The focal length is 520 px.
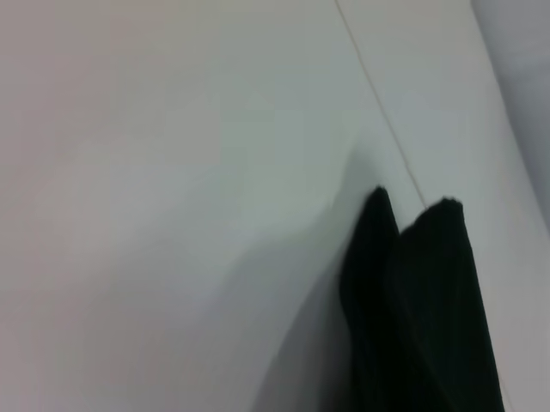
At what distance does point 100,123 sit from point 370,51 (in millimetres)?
266

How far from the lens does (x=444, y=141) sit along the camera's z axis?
48.3 centimetres

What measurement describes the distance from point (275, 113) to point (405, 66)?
9.31 inches

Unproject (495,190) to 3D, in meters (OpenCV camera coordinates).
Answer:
(0.269, -0.023, 0.627)

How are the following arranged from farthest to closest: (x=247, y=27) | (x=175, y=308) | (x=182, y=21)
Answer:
(x=247, y=27) → (x=182, y=21) → (x=175, y=308)

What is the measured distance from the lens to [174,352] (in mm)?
154

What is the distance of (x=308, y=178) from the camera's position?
0.25m

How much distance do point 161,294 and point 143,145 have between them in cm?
4.7

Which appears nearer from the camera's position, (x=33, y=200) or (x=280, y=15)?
(x=33, y=200)

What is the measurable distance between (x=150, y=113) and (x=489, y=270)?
434 millimetres

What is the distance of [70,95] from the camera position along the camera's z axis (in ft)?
0.47

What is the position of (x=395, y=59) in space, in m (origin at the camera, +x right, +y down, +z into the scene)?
(0.100, -0.119, 0.417)

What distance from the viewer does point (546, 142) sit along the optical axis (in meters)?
0.87

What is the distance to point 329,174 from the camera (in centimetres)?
27.2

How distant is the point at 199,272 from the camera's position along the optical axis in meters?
0.17

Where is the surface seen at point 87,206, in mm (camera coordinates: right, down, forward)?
(-49, -1, 141)

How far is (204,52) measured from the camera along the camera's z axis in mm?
204

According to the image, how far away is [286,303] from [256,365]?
33 millimetres

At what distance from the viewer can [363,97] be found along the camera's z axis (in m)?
0.34

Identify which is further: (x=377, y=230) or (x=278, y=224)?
(x=377, y=230)

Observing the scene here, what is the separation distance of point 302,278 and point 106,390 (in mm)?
109

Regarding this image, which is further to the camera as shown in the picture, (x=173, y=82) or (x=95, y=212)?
(x=173, y=82)

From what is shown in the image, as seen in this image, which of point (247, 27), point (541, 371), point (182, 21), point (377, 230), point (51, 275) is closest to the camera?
point (51, 275)
